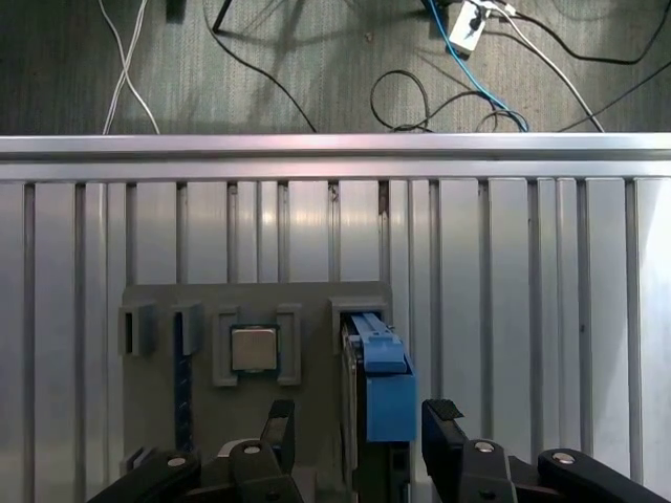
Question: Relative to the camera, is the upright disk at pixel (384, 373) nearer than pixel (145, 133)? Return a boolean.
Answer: true

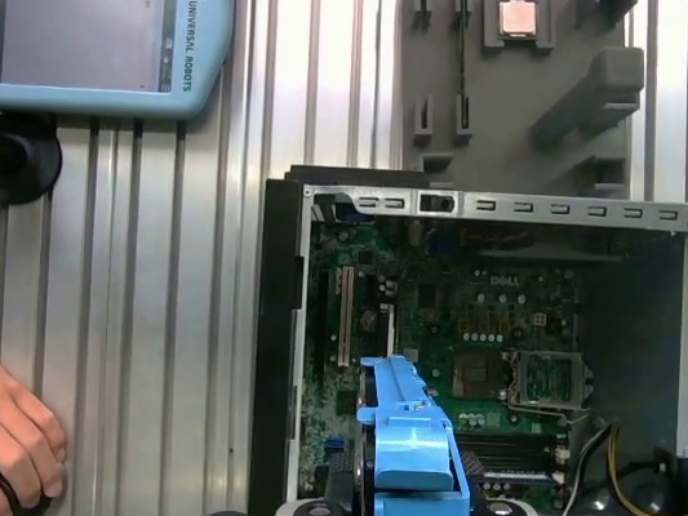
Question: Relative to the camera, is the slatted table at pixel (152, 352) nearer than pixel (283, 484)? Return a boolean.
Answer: false

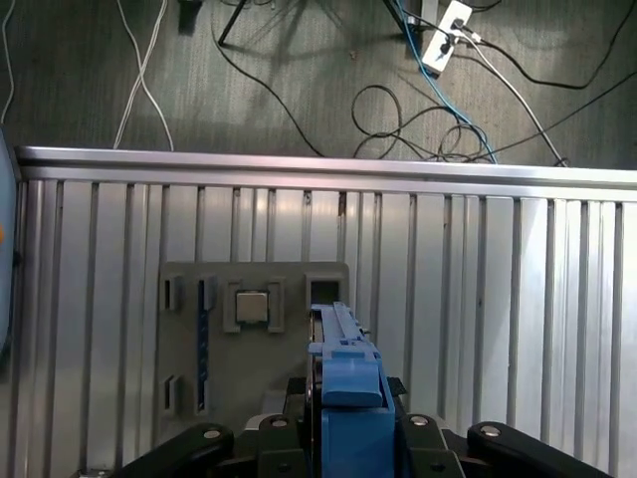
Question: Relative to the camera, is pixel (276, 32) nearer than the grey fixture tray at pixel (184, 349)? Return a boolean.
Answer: false

